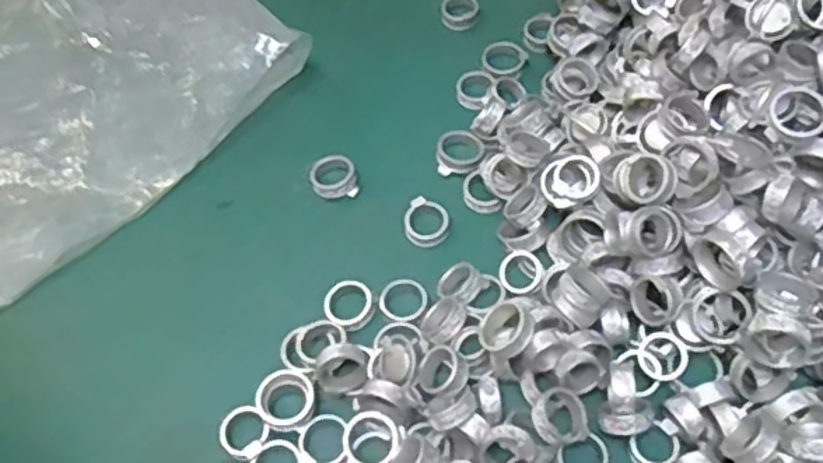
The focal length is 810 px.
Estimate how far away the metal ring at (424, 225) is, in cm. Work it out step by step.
Edge pixels: (424, 197), (424, 248)
True size ≈ 2.9 cm
Size in the image = 248 − 197 = 51 px
Depth = focal length × true size ÷ size in the image = 810 × 2.9 ÷ 51 = 46.1 cm
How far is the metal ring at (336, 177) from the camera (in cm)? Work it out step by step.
Edge pixels: (308, 178), (358, 178)
True size ≈ 3.0 cm
Size in the image = 358 − 308 = 50 px
Depth = focal length × true size ÷ size in the image = 810 × 3.0 ÷ 50 = 48.6 cm
